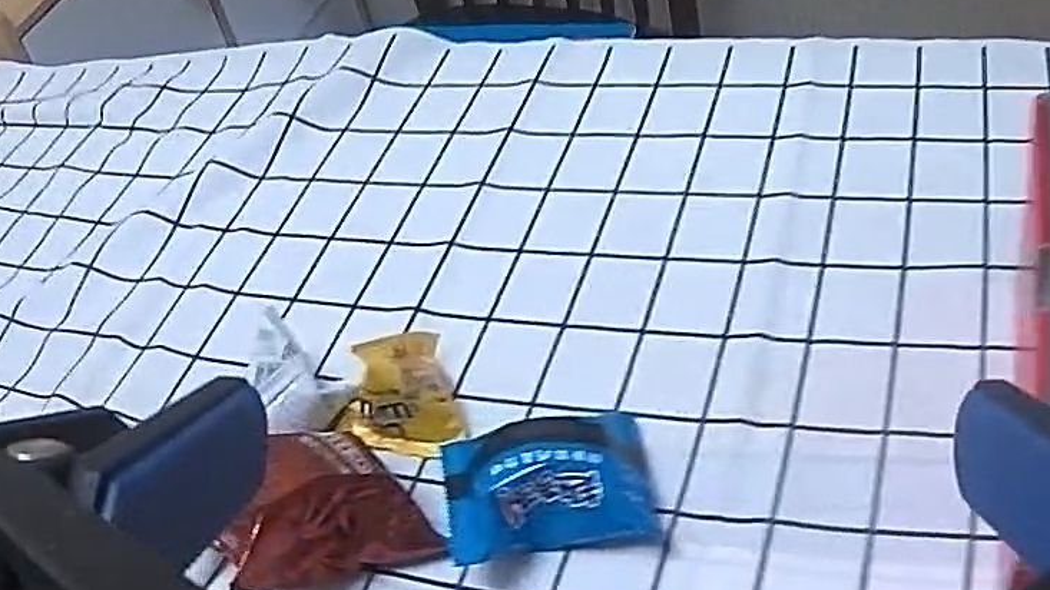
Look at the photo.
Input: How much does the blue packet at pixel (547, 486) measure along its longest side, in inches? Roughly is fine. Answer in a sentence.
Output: The actual length of the blue packet at pixel (547, 486) is close to 3in.
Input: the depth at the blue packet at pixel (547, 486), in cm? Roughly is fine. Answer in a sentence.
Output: The z-distance from the camera to the blue packet at pixel (547, 486) is 38cm.
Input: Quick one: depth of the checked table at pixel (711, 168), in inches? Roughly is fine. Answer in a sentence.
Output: Along the camera's viewing axis, the checked table at pixel (711, 168) is 22in out.
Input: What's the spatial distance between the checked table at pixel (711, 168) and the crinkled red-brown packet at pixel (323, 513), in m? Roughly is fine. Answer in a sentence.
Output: As the crow flies, the checked table at pixel (711, 168) to the crinkled red-brown packet at pixel (323, 513) is 0.27m.
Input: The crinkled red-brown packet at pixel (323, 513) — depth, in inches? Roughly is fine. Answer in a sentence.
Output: From where the picture was taken, the crinkled red-brown packet at pixel (323, 513) is about 15in away.
